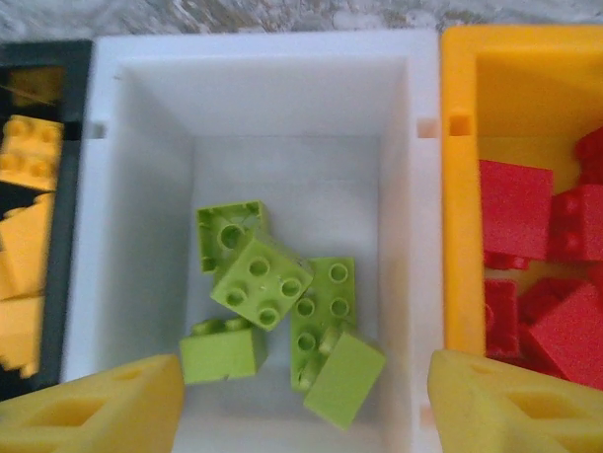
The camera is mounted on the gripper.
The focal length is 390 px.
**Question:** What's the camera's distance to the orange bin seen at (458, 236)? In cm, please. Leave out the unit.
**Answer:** 11.6

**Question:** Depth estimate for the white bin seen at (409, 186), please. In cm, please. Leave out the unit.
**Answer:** 12.2

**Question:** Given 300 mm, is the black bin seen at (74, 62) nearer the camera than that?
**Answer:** Yes.

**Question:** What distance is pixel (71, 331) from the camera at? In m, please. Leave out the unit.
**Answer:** 0.126

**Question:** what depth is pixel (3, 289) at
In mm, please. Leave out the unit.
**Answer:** 174

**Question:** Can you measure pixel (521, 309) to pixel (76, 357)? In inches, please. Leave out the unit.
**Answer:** 6.8

